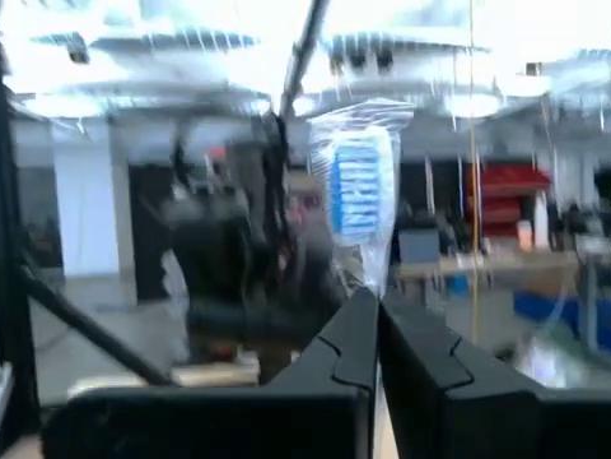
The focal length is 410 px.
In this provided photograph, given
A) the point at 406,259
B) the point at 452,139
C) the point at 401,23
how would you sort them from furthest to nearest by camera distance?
the point at 452,139 > the point at 401,23 > the point at 406,259

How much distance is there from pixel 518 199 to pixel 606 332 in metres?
1.571

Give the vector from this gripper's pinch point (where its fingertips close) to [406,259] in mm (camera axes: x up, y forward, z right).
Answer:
(-146, 2129, 542)

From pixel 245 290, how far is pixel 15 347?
456mm

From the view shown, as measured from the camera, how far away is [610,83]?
387.3 centimetres

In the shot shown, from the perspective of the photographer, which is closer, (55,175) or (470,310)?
(470,310)

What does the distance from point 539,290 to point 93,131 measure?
181.48 inches

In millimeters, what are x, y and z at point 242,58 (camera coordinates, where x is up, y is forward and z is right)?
(1528, 3719, -556)

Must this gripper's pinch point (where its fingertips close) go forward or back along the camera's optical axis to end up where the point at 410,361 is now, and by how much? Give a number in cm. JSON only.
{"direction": "back", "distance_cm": 3.8}

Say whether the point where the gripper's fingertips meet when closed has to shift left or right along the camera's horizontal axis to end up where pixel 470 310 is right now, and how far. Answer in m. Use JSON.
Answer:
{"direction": "right", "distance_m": 1.487}

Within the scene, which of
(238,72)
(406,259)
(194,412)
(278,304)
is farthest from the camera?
(238,72)

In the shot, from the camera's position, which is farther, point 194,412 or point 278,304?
point 278,304

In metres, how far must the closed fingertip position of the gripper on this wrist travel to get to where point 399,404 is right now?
0.032

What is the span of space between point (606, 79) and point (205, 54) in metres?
3.865

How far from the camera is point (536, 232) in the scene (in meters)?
2.714

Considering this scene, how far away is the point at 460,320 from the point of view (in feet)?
11.204

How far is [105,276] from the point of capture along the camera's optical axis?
177.13 inches

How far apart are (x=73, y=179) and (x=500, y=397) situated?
5101 millimetres

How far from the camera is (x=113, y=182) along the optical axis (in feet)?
14.614

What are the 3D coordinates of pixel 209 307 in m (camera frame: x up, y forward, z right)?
(-0.061, 0.327, -0.074)

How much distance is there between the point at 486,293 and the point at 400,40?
101.44 inches

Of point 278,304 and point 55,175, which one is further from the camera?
point 55,175

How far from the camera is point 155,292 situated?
441.8 cm

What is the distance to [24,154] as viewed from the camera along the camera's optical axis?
14.590ft

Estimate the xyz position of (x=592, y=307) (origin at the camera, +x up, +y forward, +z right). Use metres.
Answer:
(-0.529, 2.618, 1.934)

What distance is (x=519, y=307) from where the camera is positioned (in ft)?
11.273

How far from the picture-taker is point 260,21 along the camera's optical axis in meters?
3.407
